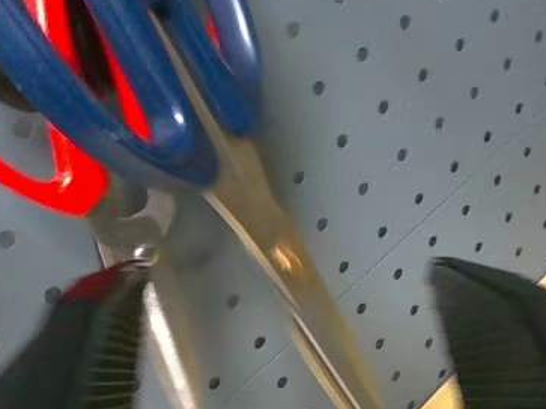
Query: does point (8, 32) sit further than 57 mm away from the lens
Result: yes
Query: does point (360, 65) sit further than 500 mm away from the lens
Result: no
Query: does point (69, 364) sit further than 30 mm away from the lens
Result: yes
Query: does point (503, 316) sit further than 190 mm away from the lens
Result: no
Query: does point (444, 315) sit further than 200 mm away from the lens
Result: no
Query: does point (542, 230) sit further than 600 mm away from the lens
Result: no
